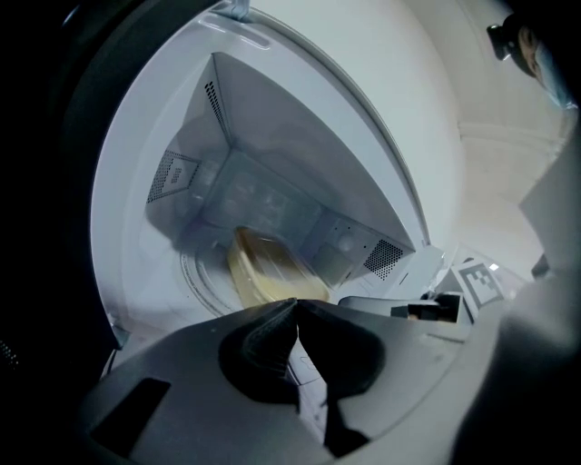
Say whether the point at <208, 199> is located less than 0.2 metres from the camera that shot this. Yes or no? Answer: no
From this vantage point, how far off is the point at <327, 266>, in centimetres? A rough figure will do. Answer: 29
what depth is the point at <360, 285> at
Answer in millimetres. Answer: 215
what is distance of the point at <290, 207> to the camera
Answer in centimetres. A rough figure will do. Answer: 36
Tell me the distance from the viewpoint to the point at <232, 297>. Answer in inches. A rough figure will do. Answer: 6
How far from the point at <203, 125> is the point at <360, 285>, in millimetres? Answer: 296
